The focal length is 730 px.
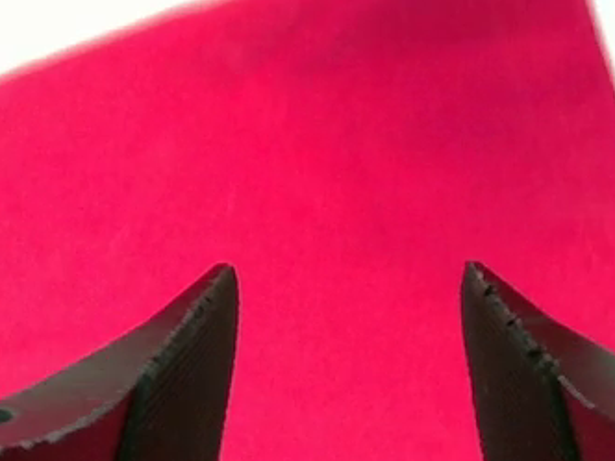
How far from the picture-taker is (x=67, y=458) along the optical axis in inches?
2.54

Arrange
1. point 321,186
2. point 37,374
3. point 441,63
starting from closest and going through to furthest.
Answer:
1. point 441,63
2. point 321,186
3. point 37,374

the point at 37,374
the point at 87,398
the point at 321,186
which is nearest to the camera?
the point at 87,398

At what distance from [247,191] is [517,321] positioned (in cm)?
12.6

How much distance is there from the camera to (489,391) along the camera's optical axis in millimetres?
122

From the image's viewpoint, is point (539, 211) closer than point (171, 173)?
Yes

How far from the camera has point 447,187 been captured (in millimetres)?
204

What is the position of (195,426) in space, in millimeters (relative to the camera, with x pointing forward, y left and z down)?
(111, 16, 29)

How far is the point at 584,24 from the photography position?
0.170 m

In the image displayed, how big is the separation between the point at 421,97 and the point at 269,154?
0.049 meters

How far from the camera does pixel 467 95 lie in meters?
0.187

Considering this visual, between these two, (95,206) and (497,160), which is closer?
(497,160)

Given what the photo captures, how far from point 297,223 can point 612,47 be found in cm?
10.3

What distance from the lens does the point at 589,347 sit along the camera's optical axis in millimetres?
100

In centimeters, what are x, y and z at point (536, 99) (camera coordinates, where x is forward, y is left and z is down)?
(18.3, -5.9, -3.4)

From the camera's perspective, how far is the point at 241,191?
223 mm

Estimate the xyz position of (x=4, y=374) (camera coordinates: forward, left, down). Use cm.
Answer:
(30.3, 12.0, 5.7)

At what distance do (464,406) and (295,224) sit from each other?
87 mm

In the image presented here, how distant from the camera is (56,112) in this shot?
224 mm

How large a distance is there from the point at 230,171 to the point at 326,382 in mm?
86

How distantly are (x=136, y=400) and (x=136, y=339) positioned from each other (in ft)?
0.074

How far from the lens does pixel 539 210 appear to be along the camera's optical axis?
0.659 feet

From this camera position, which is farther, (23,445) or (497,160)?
(497,160)
